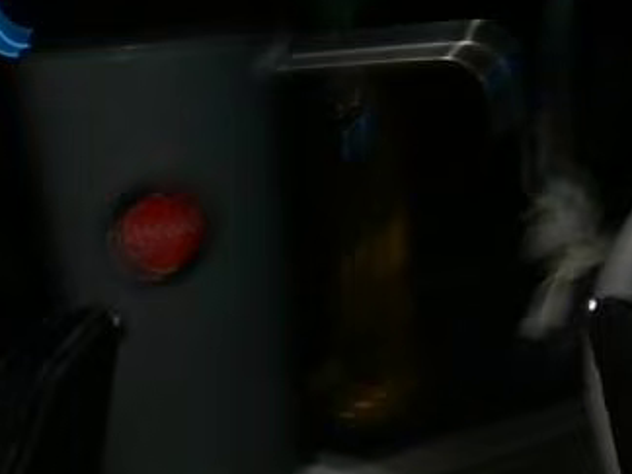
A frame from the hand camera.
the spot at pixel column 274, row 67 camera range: 41 centimeters
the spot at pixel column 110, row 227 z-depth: 41 centimeters
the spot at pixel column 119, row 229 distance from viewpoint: 40 centimeters
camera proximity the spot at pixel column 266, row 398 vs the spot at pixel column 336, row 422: the spot at pixel column 266, row 398
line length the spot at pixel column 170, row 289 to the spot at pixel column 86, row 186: 7 centimeters
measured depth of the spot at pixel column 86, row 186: 41 centimeters
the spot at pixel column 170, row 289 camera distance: 41 centimeters
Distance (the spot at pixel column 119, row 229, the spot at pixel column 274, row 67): 11 centimeters
